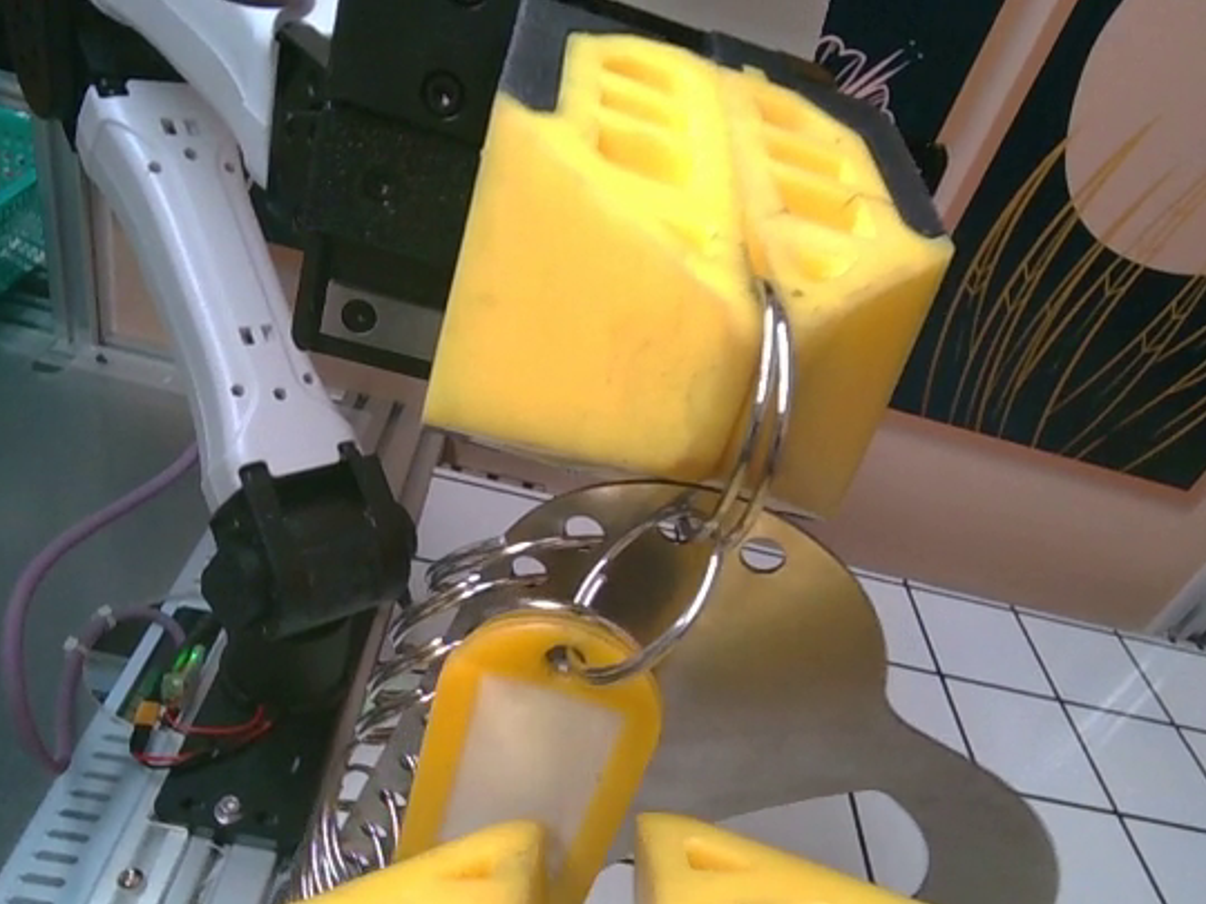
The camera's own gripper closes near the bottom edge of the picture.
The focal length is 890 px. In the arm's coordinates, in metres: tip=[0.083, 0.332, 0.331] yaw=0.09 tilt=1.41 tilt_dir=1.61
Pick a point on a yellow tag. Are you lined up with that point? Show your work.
Yellow tag: pixel (530, 755)
Where the gripper would land if lowered vertically: below the picture
Gap right in the picture: about -0.007 m
Gap up in the picture: about 0.014 m
Picture right, in the arm's axes = (cos(yaw), sin(yaw)) = (cos(0.09), sin(0.09)) = (0.996, 0.090)
Picture up, in the arm's axes = (-sin(yaw), cos(yaw)) = (-0.090, 0.996)
Move = gap right * picture right + gap up * picture up = -0.007 * (0.996, 0.090) + 0.014 * (-0.090, 0.996) = (-0.008, 0.013) m
Goal = tip + move = (0.083, 0.332) + (-0.008, 0.013) = (0.075, 0.345) m
Distance to move = sqrt((-0.008)^2 + 0.013^2) = 0.015 m
Lined up (within 0.02 m)? 0.015 < 0.02, so yes
